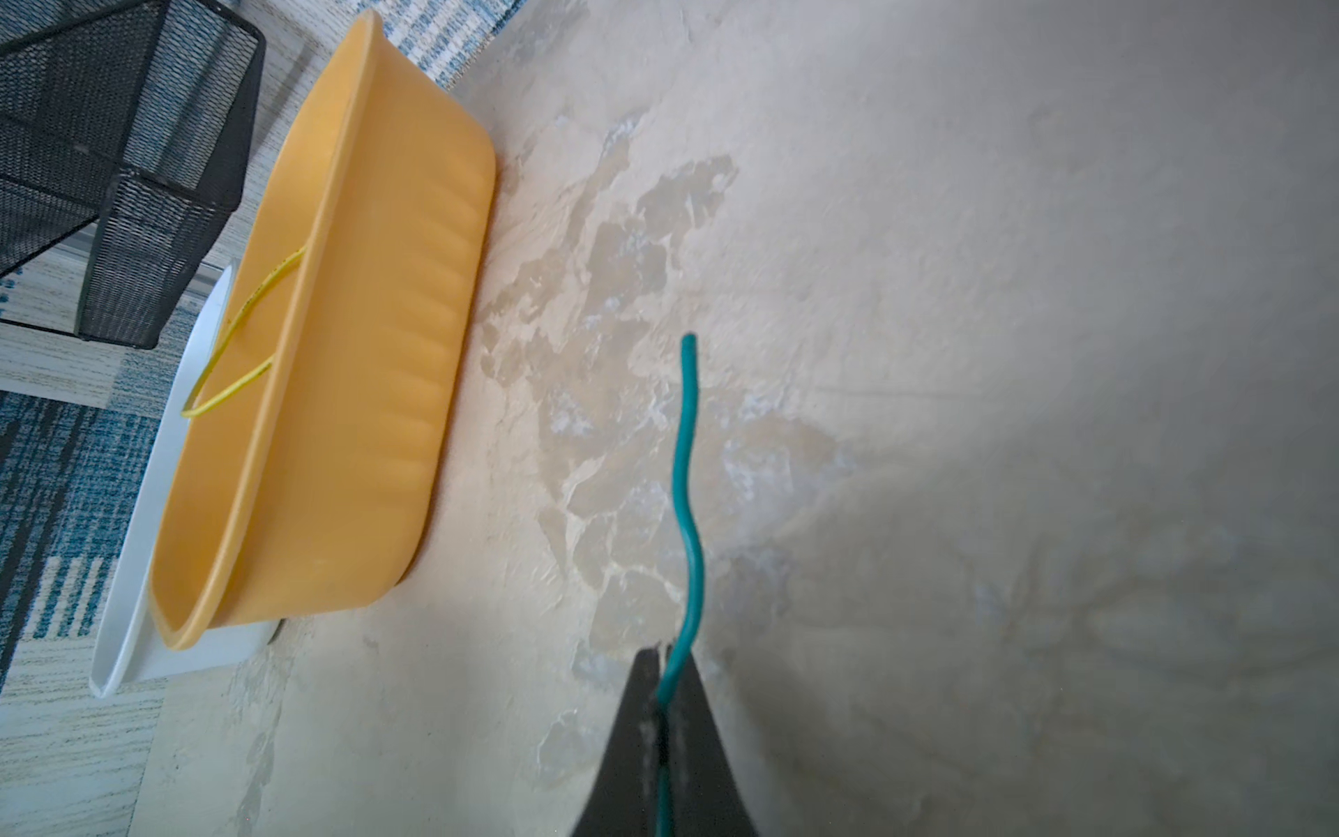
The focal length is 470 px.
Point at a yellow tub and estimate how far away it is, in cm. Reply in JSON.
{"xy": [295, 515], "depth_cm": 15.3}
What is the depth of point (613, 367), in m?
0.149
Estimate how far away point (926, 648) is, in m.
0.082
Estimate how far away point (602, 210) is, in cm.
17.2
